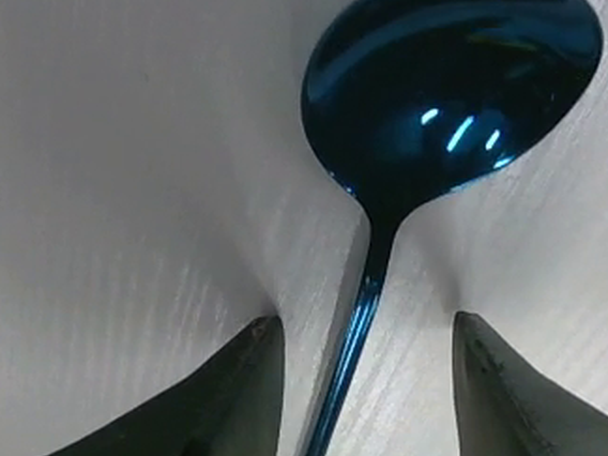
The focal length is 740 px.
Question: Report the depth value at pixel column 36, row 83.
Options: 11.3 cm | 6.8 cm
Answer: 11.3 cm

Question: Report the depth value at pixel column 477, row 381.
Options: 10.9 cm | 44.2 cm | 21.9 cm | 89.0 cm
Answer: 10.9 cm

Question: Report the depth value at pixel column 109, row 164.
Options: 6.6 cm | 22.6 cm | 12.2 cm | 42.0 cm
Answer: 12.2 cm

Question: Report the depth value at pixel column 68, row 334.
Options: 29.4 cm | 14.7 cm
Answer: 14.7 cm

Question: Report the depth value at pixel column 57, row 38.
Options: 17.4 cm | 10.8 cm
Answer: 10.8 cm

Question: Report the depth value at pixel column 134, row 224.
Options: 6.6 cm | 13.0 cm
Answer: 13.0 cm

